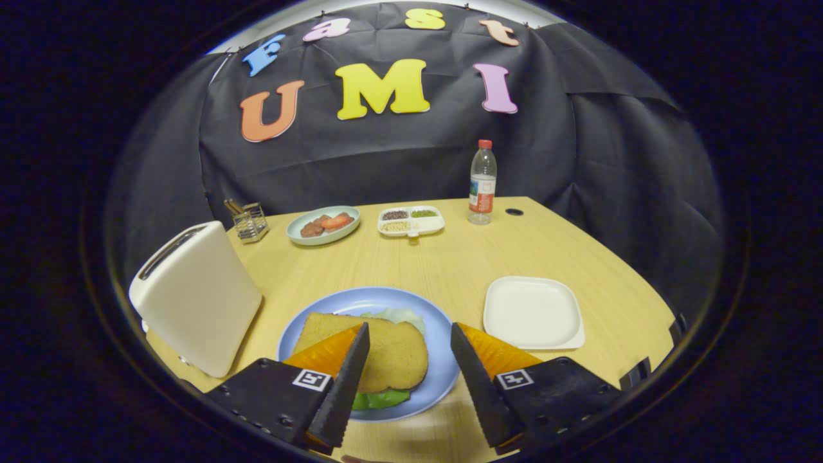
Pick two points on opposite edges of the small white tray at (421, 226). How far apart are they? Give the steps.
Actual span ≈ 16.6 cm
Opposite edges: (377, 224), (443, 218)
Span in the image = √((443 − 377)² + (224 − 218)²) = 66 px
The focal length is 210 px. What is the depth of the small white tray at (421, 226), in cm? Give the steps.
Depth = focal length × actual span / span in the image = 210 × 16.6 / 66 = 52.8 cm
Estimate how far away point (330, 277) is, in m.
0.332
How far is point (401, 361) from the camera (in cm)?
14.6
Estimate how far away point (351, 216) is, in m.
0.569
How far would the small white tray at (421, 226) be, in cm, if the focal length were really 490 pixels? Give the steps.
Depth = focal length × actual span / span in the image = 490 × 16.6 / 66 = 123.2 cm
